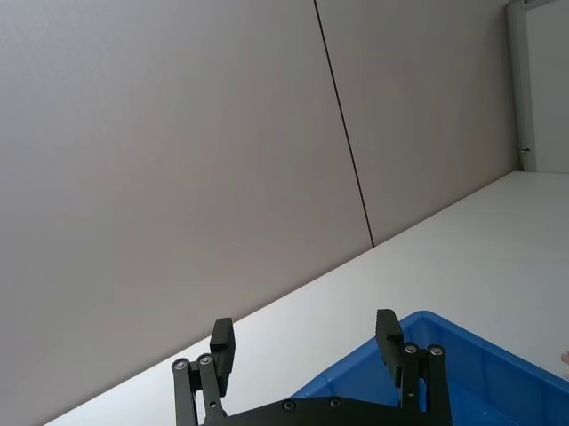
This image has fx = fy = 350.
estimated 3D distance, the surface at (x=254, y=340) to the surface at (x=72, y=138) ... 14in
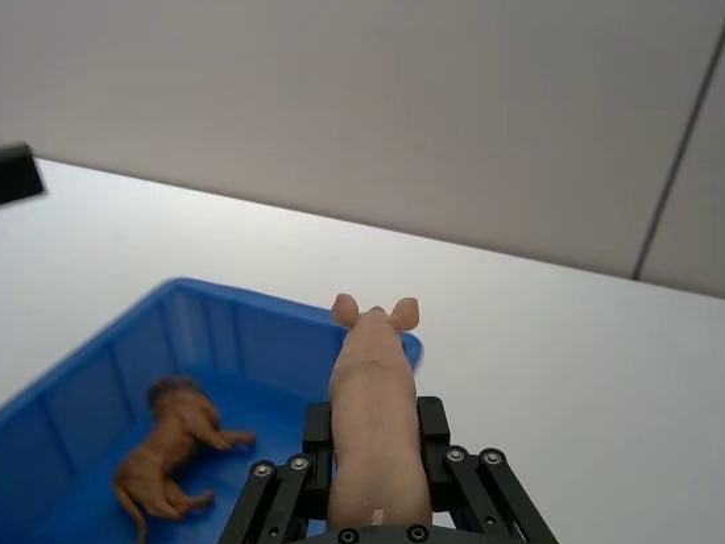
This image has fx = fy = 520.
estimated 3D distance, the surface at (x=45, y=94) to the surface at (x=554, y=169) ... 25in
